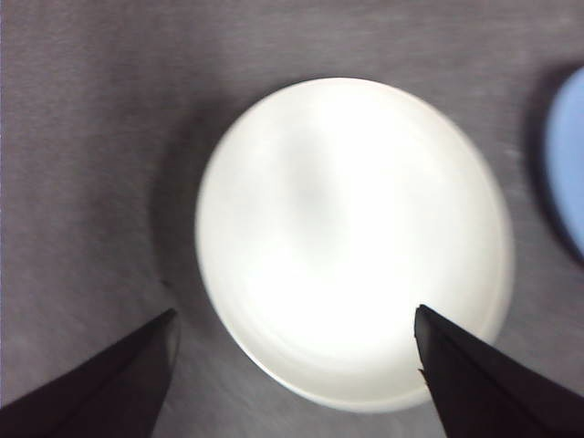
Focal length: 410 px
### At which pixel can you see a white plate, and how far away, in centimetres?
[351, 237], 28 centimeters

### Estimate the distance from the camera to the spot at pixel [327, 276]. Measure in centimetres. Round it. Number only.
28

